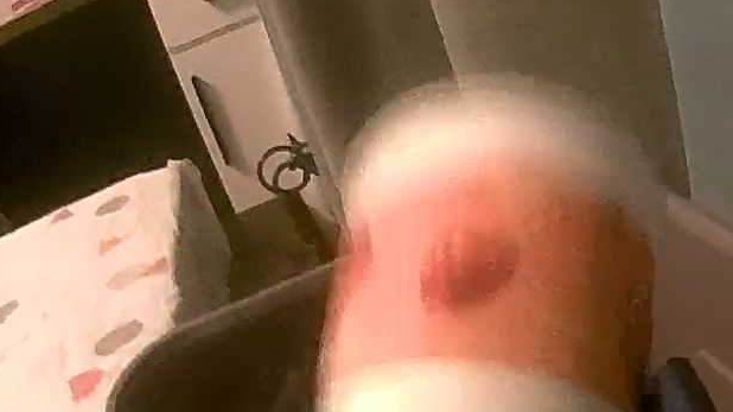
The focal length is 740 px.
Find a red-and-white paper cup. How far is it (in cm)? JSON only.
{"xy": [486, 334], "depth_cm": 10.2}
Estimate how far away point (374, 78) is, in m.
0.398
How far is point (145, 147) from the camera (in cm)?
145.6
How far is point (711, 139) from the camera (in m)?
0.238
